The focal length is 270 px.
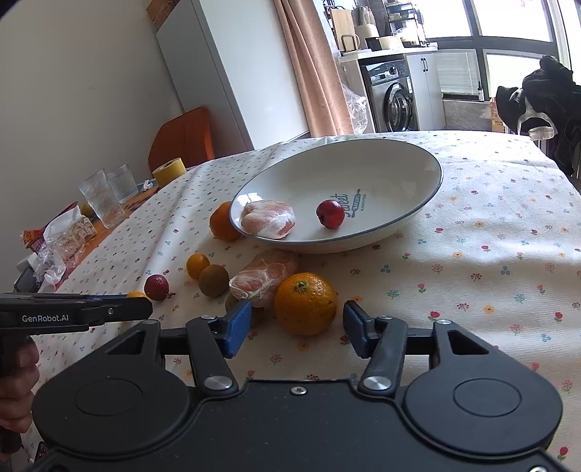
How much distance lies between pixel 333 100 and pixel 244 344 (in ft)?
4.19

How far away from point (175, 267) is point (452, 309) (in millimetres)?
269

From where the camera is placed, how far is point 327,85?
1.14 metres

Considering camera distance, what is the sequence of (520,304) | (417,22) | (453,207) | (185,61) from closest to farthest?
(520,304), (453,207), (185,61), (417,22)

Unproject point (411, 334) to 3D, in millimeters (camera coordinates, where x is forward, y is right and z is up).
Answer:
(85, 39, -33)

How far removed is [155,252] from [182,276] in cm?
7.1

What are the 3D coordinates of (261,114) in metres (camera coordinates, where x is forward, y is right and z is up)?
(1.041, -0.155, 0.525)

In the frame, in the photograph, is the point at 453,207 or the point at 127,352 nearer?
the point at 127,352

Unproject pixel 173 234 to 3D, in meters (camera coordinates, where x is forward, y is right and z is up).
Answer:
(0.332, -0.166, 0.007)

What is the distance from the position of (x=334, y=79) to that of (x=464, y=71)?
5.974ft

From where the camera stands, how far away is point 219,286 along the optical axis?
21.3 centimetres

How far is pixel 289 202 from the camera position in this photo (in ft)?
0.99

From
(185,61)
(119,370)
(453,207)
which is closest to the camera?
(119,370)

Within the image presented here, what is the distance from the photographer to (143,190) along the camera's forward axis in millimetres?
664

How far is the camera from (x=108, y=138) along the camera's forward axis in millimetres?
1042

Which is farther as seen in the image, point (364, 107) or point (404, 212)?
point (364, 107)

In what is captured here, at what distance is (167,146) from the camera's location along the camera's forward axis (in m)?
1.19

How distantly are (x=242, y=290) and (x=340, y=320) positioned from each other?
0.213 ft

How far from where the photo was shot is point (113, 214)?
505mm

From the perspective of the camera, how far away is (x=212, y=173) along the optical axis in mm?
536

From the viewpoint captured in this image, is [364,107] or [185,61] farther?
[364,107]

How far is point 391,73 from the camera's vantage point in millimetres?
1508

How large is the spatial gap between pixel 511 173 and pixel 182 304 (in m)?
0.37
